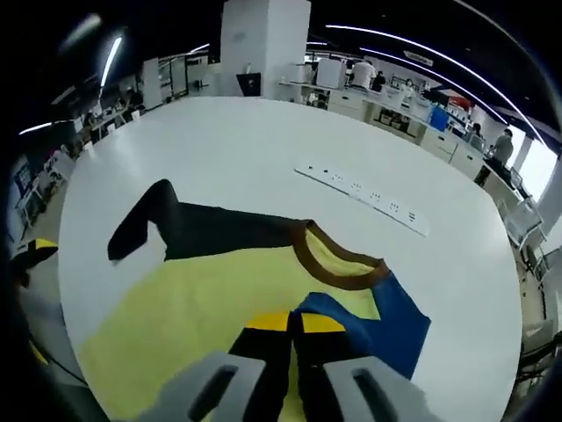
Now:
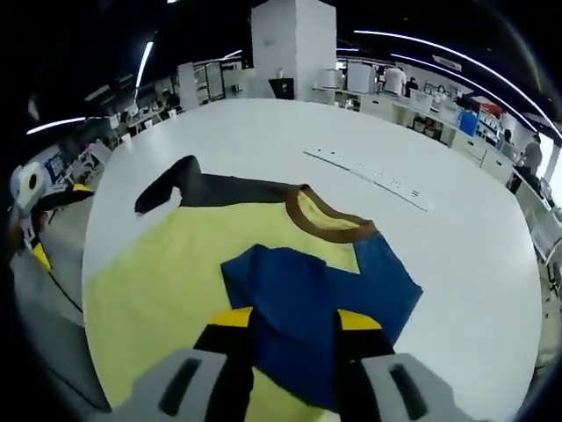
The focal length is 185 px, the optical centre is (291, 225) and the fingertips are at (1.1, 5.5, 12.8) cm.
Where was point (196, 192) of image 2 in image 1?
[181, 235]
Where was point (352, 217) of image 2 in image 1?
[363, 257]
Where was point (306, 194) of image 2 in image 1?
[314, 233]
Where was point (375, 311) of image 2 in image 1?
[397, 351]
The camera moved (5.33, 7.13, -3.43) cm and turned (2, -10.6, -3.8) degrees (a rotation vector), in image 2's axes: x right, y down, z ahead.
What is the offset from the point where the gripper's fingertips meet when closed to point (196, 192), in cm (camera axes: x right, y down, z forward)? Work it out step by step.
Same point in image 1: (181, 235)
Lens distortion: too large to triangulate
Depth ≈ 29.2 cm
Right of the camera ≈ -16.8 cm
Down from the camera ≈ -5.8 cm
From the fingertips = (right, down, depth) − fingertips = (-16.8, -5.8, 29.2) − (1.1, 5.5, 12.8) = (-17.9, -11.3, 16.4) cm
Would closing now pinch that exact spot? no
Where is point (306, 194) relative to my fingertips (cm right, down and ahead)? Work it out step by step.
Same point in image 1: (314, 233)
Lens distortion: small
Corrected for the turn = (314, 233) rotated by (-2, 10.6, 3.8) degrees = (349, 243)
Parallax in y = 243 − 194 = 49 px
Pixels from centre = 243 − 225 = 18 px
Depth = (focal length × move down − pixels from centre × move ahead) / parallax = (185 × 7.13 − 18 × (-3.43)) / 49 = (1319.05 − (-61.74)) / 49 = 1380.79 / 49 = 28.2 cm
Right of the camera = (x − centre x) × depth / focal length = (306 − 291) × 28.2 / 185 = 2.3 cm
Down from the camera = (y − centre y) × depth / focal length = (194 − 225) × 28.2 / 185 = -4.7 cm
From the fingertips = (right, down, depth) − fingertips = (2.3, -4.7, 28.2) − (1.1, 5.5, 12.8) = (1.2, -10.2, 15.4) cm
Would closing now pinch that exact spot? no
